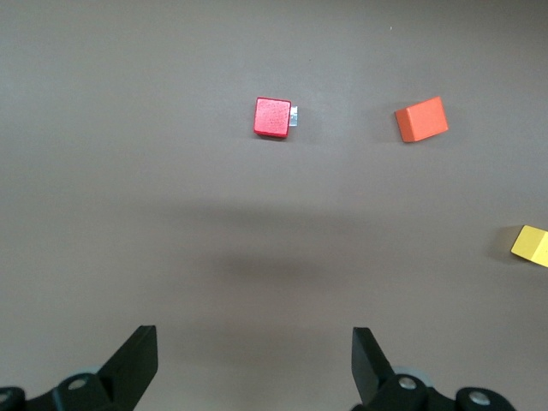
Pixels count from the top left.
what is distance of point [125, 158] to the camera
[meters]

Around 0.526 m.

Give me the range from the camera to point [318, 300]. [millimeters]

Around 561 mm.

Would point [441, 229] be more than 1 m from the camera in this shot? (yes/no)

No.

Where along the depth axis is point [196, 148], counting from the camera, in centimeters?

Around 52.2 cm.

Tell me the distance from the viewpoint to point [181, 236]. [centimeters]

Around 54.6 cm.

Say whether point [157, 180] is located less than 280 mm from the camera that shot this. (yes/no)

No.

